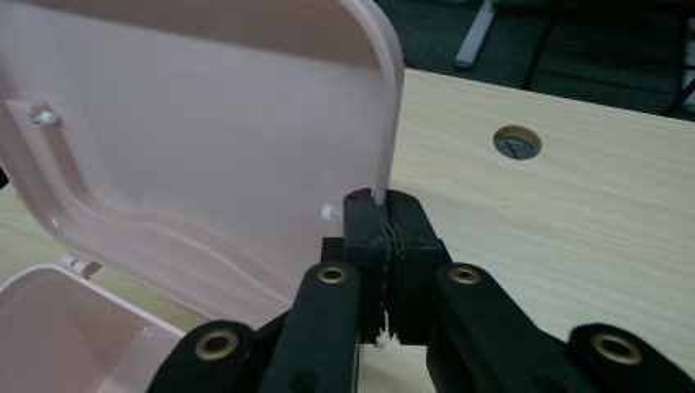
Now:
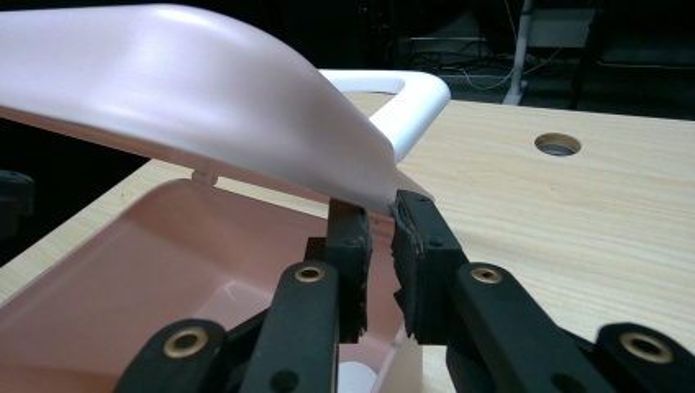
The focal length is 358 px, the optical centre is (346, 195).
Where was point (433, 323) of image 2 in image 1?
on the gripper
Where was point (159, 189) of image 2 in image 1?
[21, 281]
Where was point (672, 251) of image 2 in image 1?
[611, 292]
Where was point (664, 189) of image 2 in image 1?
[617, 210]
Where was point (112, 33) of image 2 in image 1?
out of view
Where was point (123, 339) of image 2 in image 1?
out of view
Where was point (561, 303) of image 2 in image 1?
hidden
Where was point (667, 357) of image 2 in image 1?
on the gripper
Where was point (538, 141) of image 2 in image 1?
[497, 134]
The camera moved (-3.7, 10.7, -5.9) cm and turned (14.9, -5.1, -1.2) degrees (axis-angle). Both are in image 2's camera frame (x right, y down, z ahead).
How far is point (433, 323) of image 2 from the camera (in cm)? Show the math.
Same point in image 1: it moves with the camera, so can't triangulate
Depth by eye ≈ 7.9 cm
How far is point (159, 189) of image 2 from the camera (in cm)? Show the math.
Same point in image 1: (21, 281)
Lens distortion: small
Without the rotation = (21, 281) rotated by (-14.9, 5.1, 1.2) degrees = (45, 370)
Disparity in y = 370 - 189 = 181 px
Pixels from centre = 370 - 195 = 175 px
Depth = (focal length × move down - pixels from centre × move ahead) / disparity = (358 × 10.7 - 175 × (-5.9)) / 181 = (3830.6 - (-1032.5)) / 181 = 4863.1 / 181 = 26.9 cm
